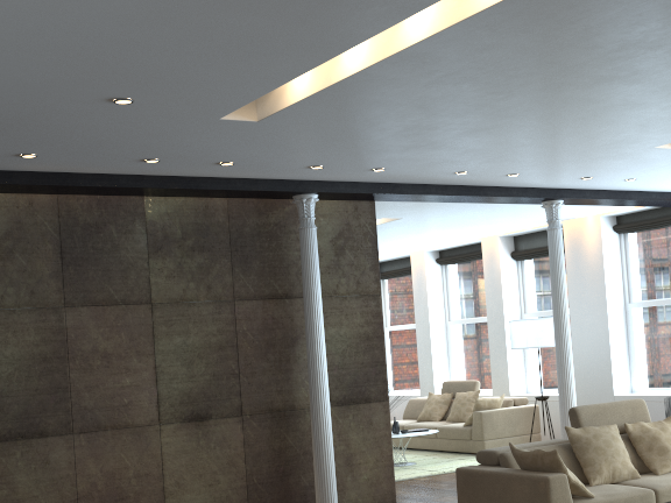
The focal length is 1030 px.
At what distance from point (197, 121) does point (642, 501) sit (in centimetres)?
396

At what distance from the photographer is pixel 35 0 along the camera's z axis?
427cm

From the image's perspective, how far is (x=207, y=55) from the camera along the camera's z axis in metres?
5.16

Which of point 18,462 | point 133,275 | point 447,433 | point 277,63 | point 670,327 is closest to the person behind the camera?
point 277,63

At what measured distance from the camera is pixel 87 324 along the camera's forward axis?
27.3 feet

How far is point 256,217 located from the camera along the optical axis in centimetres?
921

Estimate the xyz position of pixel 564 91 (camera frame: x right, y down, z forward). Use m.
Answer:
(1.41, -0.98, 6.38)

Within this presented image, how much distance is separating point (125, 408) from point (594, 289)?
7.18 m

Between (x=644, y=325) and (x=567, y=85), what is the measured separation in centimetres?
757

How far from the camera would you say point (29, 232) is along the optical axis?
26.8 feet

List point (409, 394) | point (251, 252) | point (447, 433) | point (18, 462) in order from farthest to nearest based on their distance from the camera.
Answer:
point (409, 394) > point (447, 433) > point (251, 252) > point (18, 462)

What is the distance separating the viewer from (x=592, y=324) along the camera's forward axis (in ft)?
44.0

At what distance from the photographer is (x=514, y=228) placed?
14144 mm

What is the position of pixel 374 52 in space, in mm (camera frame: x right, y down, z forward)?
(207, -1038, 5504)

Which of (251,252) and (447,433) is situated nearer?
(251,252)

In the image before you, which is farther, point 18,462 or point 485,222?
point 485,222

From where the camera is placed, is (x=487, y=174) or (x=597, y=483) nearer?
(x=597, y=483)

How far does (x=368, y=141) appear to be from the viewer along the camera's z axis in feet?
24.7

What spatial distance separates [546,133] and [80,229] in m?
3.74

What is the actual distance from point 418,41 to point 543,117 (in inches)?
85.3

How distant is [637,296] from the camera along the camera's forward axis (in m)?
13.2

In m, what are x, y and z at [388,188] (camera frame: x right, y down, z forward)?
(0.48, -0.57, 9.45)

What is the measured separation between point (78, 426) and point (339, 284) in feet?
8.92
